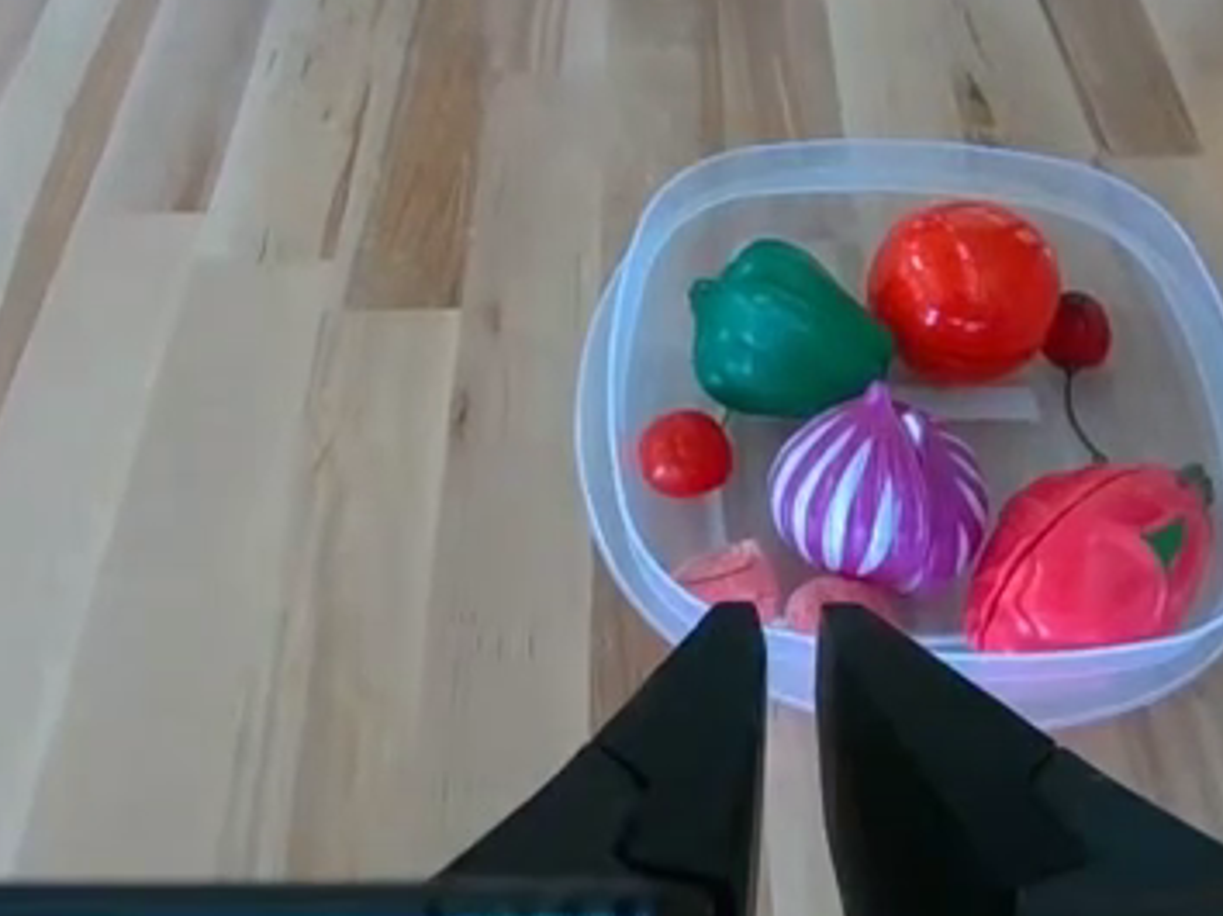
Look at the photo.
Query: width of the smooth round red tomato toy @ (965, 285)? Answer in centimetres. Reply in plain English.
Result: The physical width of the smooth round red tomato toy @ (965, 285) comes out to 5.3 cm.
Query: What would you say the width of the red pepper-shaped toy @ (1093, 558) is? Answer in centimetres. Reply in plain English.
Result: The physical width of the red pepper-shaped toy @ (1093, 558) comes out to 5.4 cm.
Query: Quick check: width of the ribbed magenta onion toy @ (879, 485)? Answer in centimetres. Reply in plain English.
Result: To fit around the ribbed magenta onion toy @ (879, 485), the fingers should spread 5.5 cm.
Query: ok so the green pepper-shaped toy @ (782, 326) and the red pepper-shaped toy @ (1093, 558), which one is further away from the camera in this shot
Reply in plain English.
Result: Of the green pepper-shaped toy @ (782, 326) and the red pepper-shaped toy @ (1093, 558), the camera is farther from the green pepper-shaped toy.
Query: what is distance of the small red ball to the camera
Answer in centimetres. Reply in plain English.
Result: The depth of the small red ball is 31.6 cm.
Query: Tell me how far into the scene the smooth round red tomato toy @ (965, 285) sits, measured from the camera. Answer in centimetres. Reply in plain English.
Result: From where the picture was taken, the smooth round red tomato toy @ (965, 285) is about 31.0 cm away.
